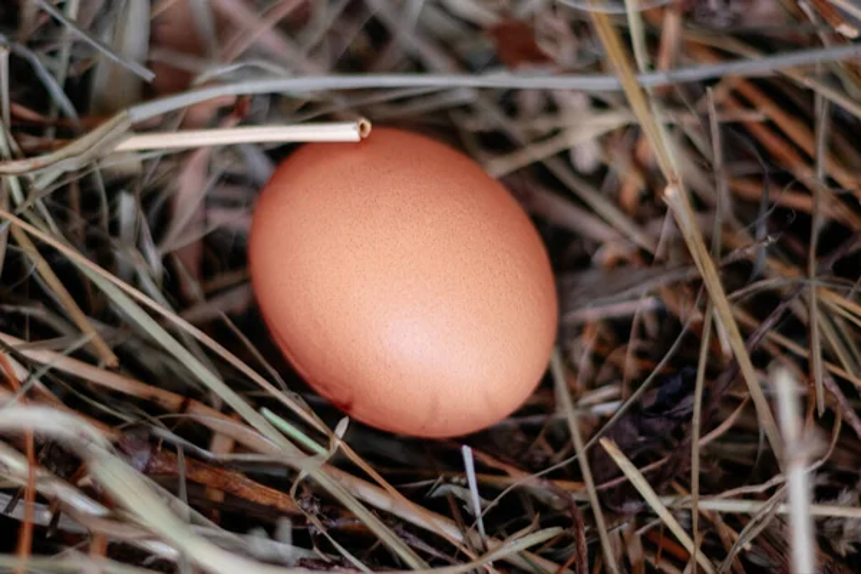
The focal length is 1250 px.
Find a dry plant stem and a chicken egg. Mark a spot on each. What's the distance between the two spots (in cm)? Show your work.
Dry plant stem: at (812, 256), depth ≈ 21.7 cm
Chicken egg: at (403, 283), depth ≈ 19.7 cm
Difference in the image plane ≈ 7.1 cm
Depth difference = 21.7 - 19.7 = 2.0 cm
Total distance = sqrt(difference in the image plane^2 + depth difference^2) = sqrt(7.1^2 + 2.0^2) = 7.4 cm
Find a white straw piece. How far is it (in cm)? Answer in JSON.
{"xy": [248, 137], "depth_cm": 19.9}
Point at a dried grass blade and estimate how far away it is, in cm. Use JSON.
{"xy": [689, 224], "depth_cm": 21.1}
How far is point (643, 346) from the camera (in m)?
0.232
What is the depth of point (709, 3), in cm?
23.1
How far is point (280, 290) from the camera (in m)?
0.203
